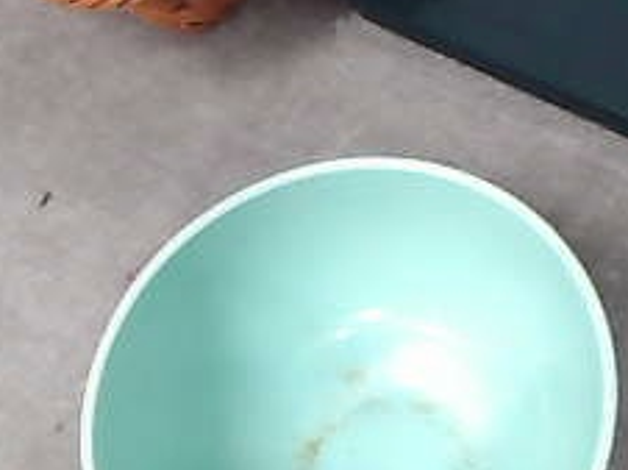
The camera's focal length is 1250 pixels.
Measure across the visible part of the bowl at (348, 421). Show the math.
Physical span ≈ 11.8 cm
Opposite edges: (84, 418), (612, 418)
Span in pixels = 612 − 84 = 528 px
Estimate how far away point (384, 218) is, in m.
0.304
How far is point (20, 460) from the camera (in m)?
0.362
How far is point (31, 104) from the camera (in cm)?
40.7
